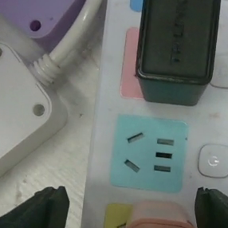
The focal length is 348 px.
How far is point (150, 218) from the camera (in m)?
0.12
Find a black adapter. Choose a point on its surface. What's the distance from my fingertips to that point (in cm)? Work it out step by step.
Where the fingertips would meet: at (129, 195), depth ~ 14.9 cm
Black adapter: at (176, 37), depth ~ 11.5 cm
Ahead = object depth - fingertip depth = 11.5 - 14.9 = -3.4 cm
Right of the fingertips ~ 1.6 cm
Down from the fingertips ~ -5.6 cm
Total distance = sqrt(ahead**2 + right**2 + down**2) = sqrt((-3.4)**2 + 1.6**2 + (-5.6)**2) = 6.7 cm
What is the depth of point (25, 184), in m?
0.20
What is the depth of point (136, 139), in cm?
16.4
